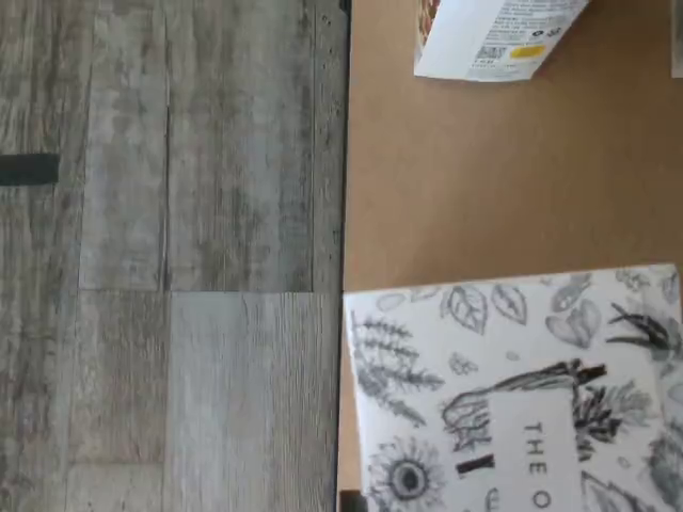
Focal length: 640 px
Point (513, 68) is 2 cm above the table.
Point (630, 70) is 0 cm above the table.
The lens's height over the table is 31 cm.
